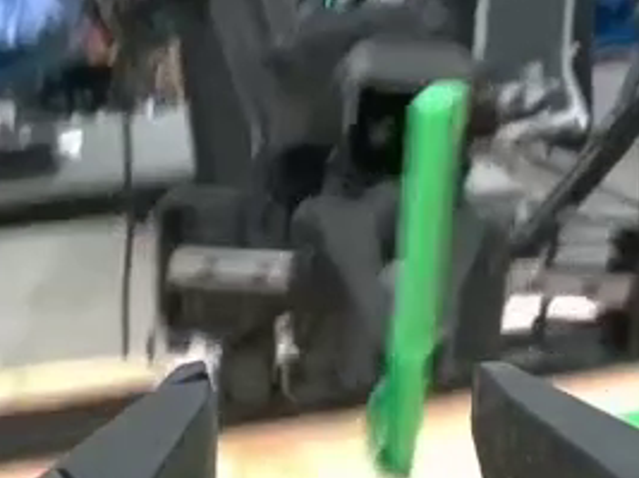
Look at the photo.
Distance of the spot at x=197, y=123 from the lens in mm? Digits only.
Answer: 586
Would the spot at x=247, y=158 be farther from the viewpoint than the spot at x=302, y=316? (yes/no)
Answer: Yes.
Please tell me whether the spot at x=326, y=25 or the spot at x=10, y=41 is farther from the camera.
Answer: spot at x=10, y=41
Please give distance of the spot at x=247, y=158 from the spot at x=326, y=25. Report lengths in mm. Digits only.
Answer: 242
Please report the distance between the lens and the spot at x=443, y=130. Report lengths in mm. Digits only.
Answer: 184
